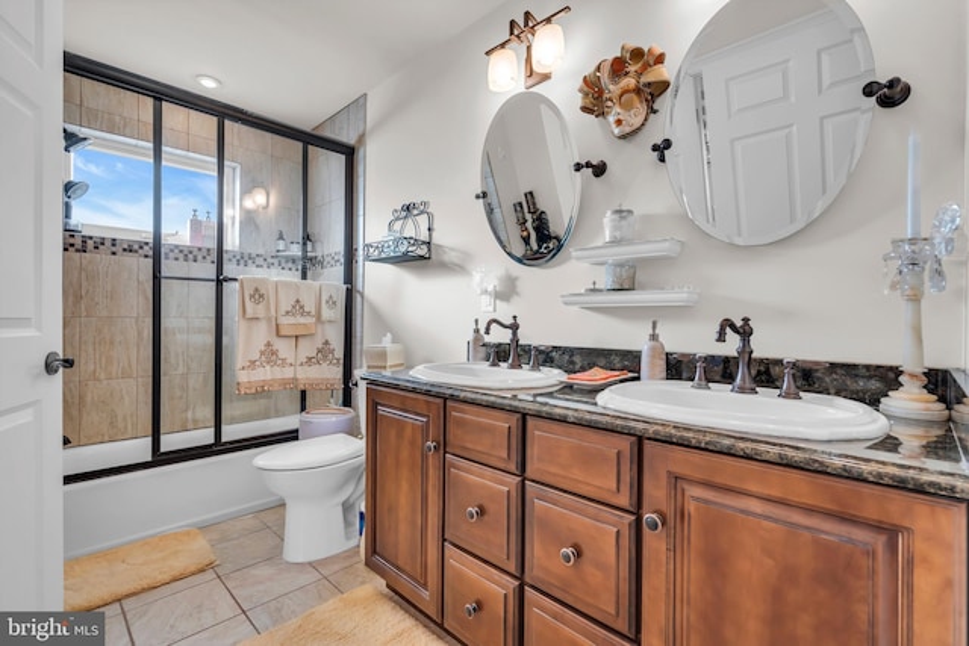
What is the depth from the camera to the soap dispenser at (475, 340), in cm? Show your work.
Edges: (477, 318), (476, 362)
True size parallel to the image plane ≈ 19.2 cm
Size in pixels = √((477 − 476)² + (362 − 318)²) = 44 px
Focal length ≈ 440 px
Depth = focal length × true size / size in pixels = 440 × 19.2 / 44 = 192.0 cm
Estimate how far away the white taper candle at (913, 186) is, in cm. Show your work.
Edges: (913, 133), (913, 238)
True size parallel to the image plane ≈ 22.9 cm
Size in pixels = 238 − 133 = 105 px
Depth = focal length × true size / size in pixels = 440 × 22.9 / 105 = 96.0 cm
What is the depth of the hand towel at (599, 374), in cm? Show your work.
Edges: (567, 380), (627, 371)
True size parallel to the image plane ≈ 20.4 cm
Size in pixels = √((627 − 567)² + (380 − 371)²) = 61 px
Depth = focal length × true size / size in pixels = 440 × 20.4 / 61 = 147.1 cm
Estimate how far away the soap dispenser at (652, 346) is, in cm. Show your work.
Edges: (653, 319), (653, 380)
True size parallel to the image plane ≈ 19.3 cm
Size in pixels = 380 − 319 = 61 px
Depth = focal length × true size / size in pixels = 440 × 19.3 / 61 = 139.2 cm
